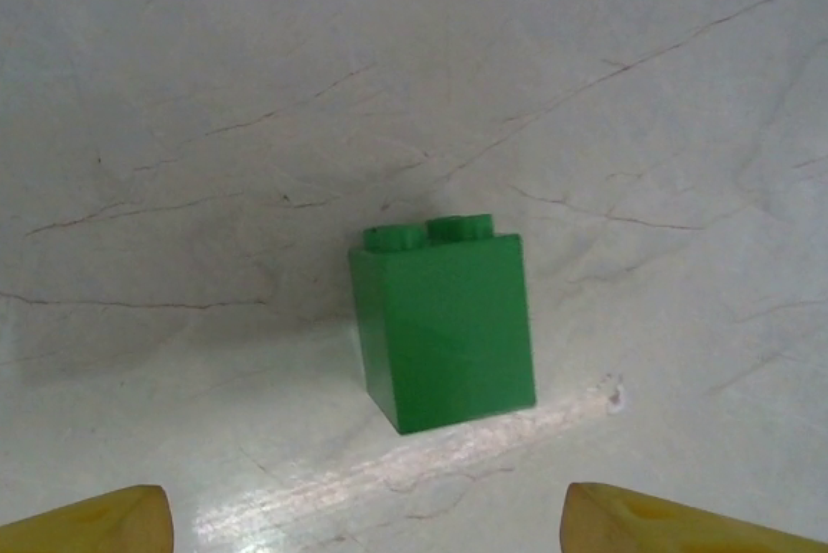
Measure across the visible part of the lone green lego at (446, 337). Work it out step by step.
Real size ≈ 4.8 cm
Endpoints: (430, 220), (459, 422)
Size in pixels = √((459 - 430)² + (422 - 220)²) = 204 px
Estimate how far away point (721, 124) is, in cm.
15.9
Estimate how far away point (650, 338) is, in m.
0.164
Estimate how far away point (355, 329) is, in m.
0.145
